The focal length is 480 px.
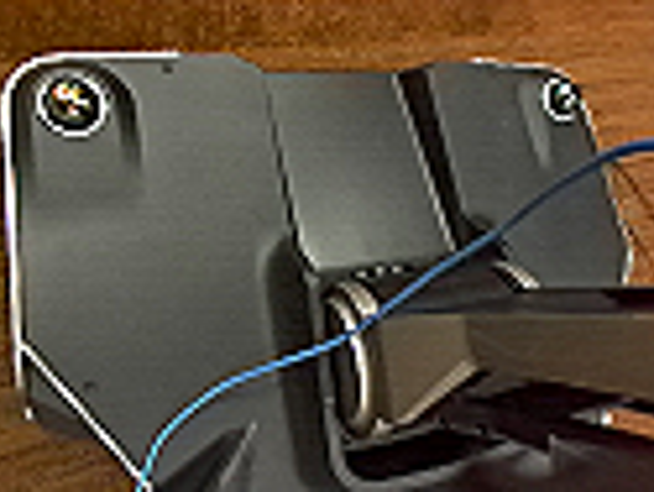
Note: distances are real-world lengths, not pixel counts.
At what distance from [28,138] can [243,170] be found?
17.5cm

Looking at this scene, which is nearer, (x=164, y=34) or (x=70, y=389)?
(x=70, y=389)

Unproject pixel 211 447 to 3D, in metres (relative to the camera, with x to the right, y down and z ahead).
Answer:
(-0.027, 0.048, 0.113)

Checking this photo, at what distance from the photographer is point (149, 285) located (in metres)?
0.393

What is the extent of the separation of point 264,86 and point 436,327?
291 millimetres

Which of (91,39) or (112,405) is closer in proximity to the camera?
(112,405)

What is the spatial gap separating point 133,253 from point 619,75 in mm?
1063

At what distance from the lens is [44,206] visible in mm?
382

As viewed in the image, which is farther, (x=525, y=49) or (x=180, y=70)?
(x=525, y=49)

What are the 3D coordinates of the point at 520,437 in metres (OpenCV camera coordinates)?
(0.121, 0.120, 0.298)

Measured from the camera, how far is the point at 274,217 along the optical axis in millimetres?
434

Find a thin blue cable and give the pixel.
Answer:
(431,274)

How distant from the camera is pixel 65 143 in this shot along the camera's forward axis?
394mm

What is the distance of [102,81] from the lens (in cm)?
41.2

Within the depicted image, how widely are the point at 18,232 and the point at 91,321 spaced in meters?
0.091

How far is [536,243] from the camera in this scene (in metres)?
0.551

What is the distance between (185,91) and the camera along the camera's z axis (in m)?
0.438

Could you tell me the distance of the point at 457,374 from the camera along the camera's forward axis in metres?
0.301
